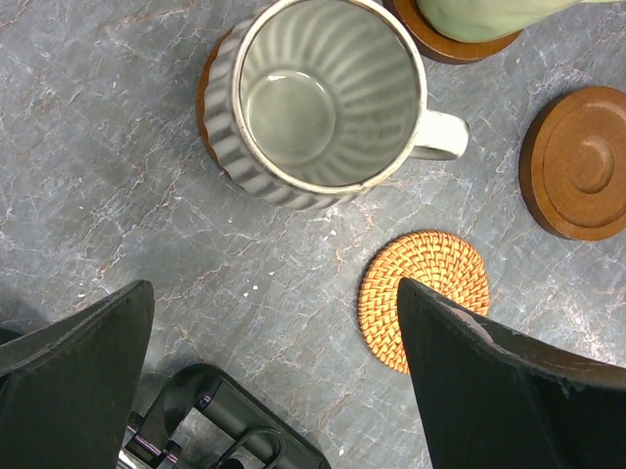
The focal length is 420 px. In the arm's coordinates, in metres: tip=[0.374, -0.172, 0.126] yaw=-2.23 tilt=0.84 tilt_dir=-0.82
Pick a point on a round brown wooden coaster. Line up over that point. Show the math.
Round brown wooden coaster: pixel (590, 146)
Spot straight below the gripper: (242, 255)
Error right in the image ~ 0.251 m
Error up in the image ~ 0.073 m
Image right, in the arm's axes = (cos(yaw), sin(yaw)) = (cos(-2.23), sin(-2.23)) = (-0.612, -0.790)
Image up, in the arm's axes = (-sin(yaw), cos(yaw)) = (0.790, -0.612)
Move = error right * image right + error up * image up = 0.251 * (-0.612, -0.790) + 0.073 * (0.790, -0.612) = (-0.096, -0.243) m
New position = tip + move = (0.374, -0.172) + (-0.096, -0.243) = (0.278, -0.415) m
Length of the move = sqrt((-0.096)**2 + (-0.243)**2) = 0.261 m
Lined up already (within 0.02 m)? 0.261 >= 0.02, so no
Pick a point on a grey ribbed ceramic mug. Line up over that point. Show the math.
Grey ribbed ceramic mug: pixel (319, 119)
Spot straight below the gripper: (242, 255)
Error right in the image ~ 0.045 m
Error up in the image ~ 0.082 m
Image right, in the arm's axes = (cos(yaw), sin(yaw)) = (cos(-2.23), sin(-2.23)) = (-0.612, -0.790)
Image up, in the arm's axes = (-sin(yaw), cos(yaw)) = (0.790, -0.612)
Move = error right * image right + error up * image up = 0.045 * (-0.612, -0.790) + 0.082 * (0.790, -0.612) = (0.037, -0.086) m
New position = tip + move = (0.374, -0.172) + (0.037, -0.086) = (0.411, -0.258) m
Length of the move = sqrt(0.037**2 + (-0.086)**2) = 0.094 m
Lined up already (within 0.02 m)? 0.094 >= 0.02, so no
